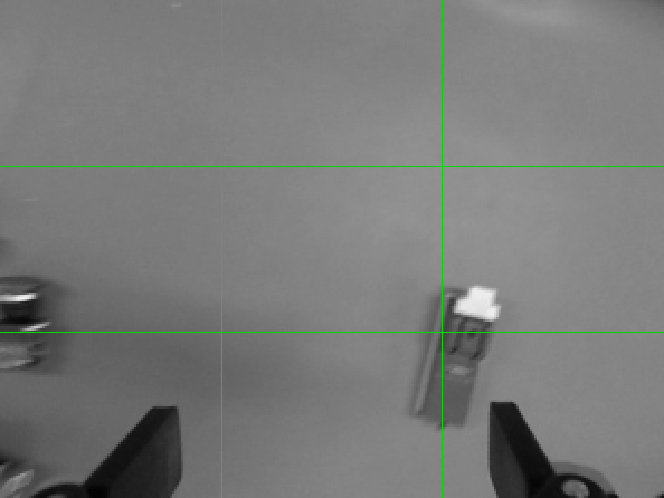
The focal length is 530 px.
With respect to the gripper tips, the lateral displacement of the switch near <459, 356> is 9.2 cm to the right.
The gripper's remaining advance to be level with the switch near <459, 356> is 31.4 cm.
